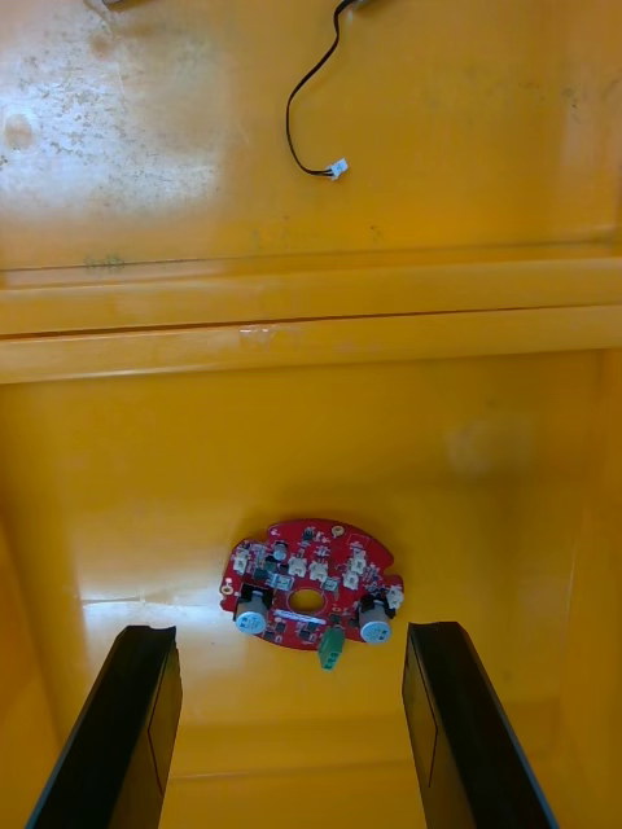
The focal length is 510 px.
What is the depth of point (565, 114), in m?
0.21
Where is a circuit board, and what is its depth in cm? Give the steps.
Pixel: (342, 567)
Edge pixels: (220, 584), (402, 584)
Size in pixels = 402 - 220 = 182 px
True size ≈ 9.3 cm
Depth = focal length × true size / size in pixels = 510 × 9.3 / 182 = 26.1 cm
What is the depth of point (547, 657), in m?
0.29
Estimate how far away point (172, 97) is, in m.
0.20
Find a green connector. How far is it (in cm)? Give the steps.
Pixel: (331, 645)
Edge pixels: (323, 669), (337, 628)
Size in pixels = √((337 - 323)² + (669 - 628)²) = 43 px
True size ≈ 2.2 cm
Depth = focal length × true size / size in pixels = 510 × 2.2 / 43 = 26.1 cm
